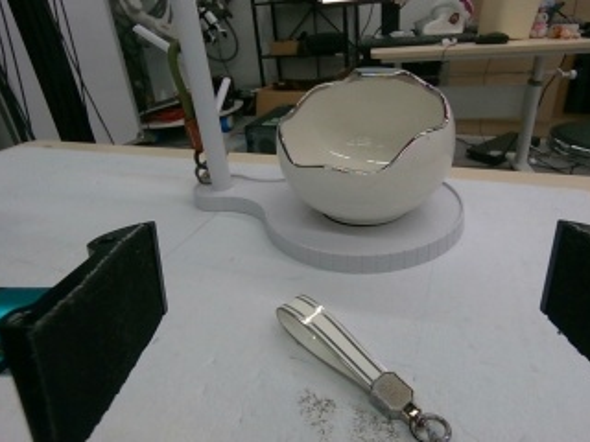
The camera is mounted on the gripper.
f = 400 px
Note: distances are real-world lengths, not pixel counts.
Going straight from the spot at pixel <275, 382> to the spot at pixel <181, 43> covers 11 inches.
The key fob seen at <343, 347> lies at roughly 8 inches from the camera.
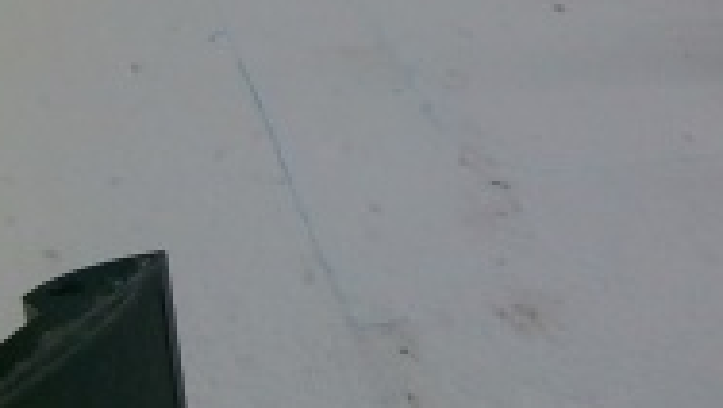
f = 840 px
Going straight from the spot at pixel <548, 344> to the spot at pixel <721, 332> covers 2 inches.
The spot at pixel <694, 336> lies at roughly 8 inches from the camera.
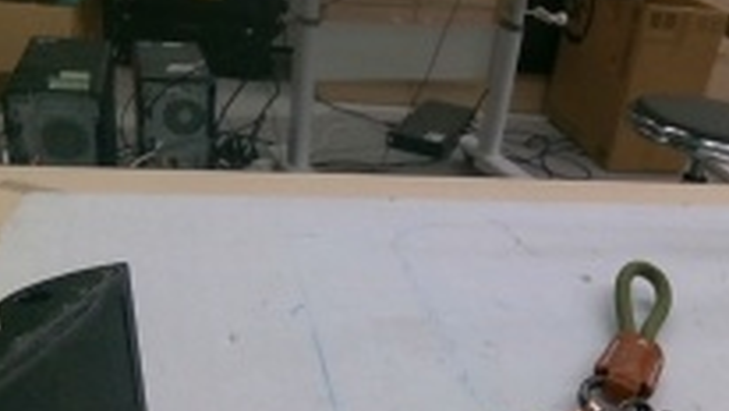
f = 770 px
Going straight from the spot at pixel <564, 186> to the spot at pixel <348, 373> covers 12 inches.
The spot at pixel <695, 51> lies at roughly 87 inches from the camera.
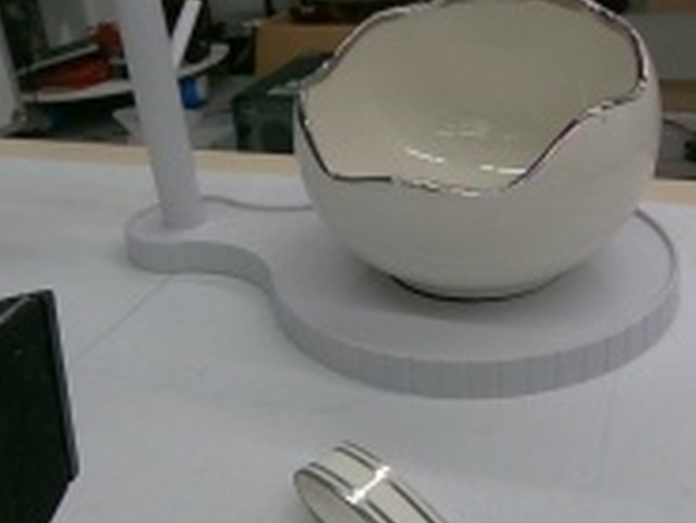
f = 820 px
Going straight from the spot at pixel <141, 58> to the spot at pixel <370, 284> covers 6 inches.
The spot at pixel <246, 400> lies at roughly 11 inches from the camera.
